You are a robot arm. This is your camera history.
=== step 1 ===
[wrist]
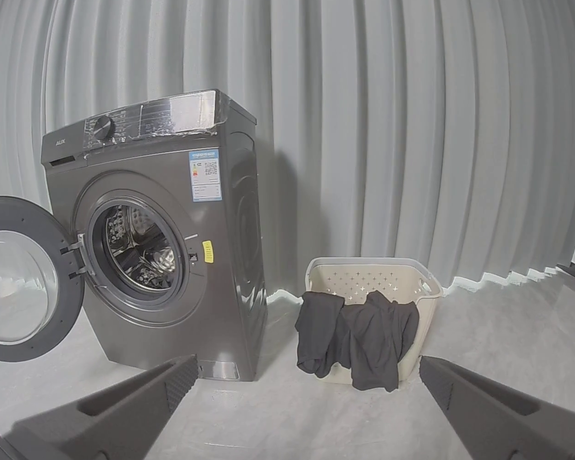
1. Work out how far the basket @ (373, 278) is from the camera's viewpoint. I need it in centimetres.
About 81 centimeters
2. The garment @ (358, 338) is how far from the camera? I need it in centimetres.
About 56 centimeters
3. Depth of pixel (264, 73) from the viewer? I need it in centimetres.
About 93 centimeters
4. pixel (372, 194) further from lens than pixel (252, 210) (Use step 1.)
Yes
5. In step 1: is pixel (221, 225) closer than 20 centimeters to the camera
No
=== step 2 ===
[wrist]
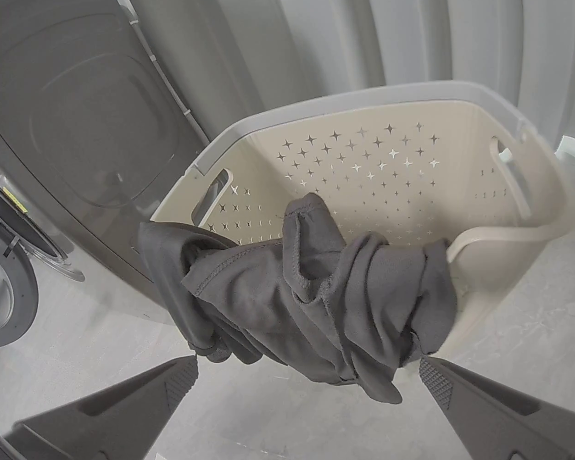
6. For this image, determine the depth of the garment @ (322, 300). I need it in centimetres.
About 14 centimeters
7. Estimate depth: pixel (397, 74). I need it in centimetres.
About 50 centimeters
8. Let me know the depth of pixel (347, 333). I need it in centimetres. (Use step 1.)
About 56 centimeters
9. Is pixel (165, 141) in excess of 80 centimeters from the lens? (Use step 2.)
No
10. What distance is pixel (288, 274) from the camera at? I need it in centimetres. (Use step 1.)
About 117 centimeters
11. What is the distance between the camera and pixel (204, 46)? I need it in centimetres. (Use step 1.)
About 85 centimeters
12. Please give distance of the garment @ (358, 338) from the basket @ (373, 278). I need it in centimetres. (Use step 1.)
About 30 centimeters
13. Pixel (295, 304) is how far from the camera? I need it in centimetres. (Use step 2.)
About 17 centimeters
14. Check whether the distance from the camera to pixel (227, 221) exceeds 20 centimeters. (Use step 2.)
Yes
